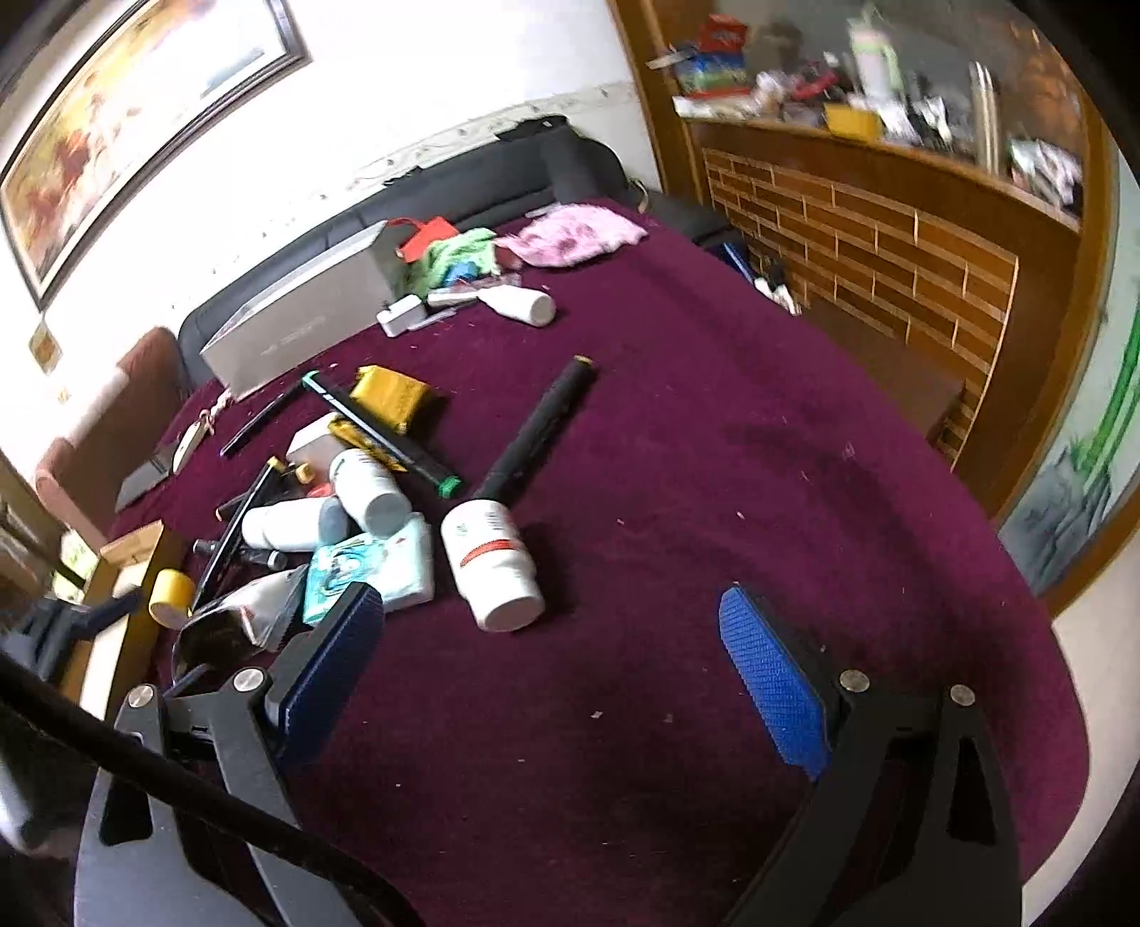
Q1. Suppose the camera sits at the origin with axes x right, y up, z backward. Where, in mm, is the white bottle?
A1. [-24, -37, -183]

